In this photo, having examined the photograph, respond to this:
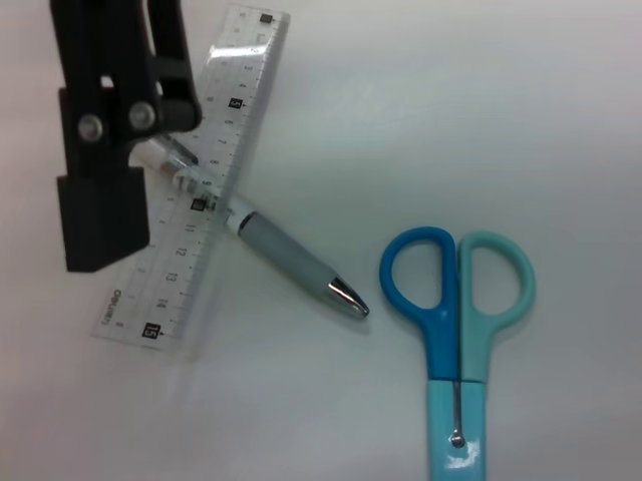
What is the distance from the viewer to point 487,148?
243mm

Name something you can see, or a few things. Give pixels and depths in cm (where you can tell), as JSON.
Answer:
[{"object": "clear ruler", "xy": [196, 191]}, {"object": "blue scissors", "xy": [458, 312], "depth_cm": 21.4}, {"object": "pen", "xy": [276, 254], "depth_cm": 22.0}]

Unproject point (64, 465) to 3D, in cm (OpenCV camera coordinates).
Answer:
(-8.3, 7.4, 20.5)

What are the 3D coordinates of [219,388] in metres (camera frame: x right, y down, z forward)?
(-0.033, 0.050, 0.212)

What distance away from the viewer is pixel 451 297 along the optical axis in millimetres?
215

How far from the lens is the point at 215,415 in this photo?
0.683 ft

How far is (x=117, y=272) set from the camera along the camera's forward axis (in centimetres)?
20.9

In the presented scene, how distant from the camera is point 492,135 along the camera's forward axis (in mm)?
245

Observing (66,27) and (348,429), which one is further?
(348,429)

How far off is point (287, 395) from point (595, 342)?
107mm

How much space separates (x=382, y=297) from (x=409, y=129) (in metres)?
0.073

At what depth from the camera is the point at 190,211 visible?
0.224 m

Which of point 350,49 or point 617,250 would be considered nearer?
point 617,250

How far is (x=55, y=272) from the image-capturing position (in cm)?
23.2

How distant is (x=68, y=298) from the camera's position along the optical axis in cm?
22.8

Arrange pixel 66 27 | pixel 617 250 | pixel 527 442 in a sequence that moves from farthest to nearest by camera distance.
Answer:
1. pixel 617 250
2. pixel 527 442
3. pixel 66 27

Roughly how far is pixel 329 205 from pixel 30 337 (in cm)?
12.0

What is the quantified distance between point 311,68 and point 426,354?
131mm
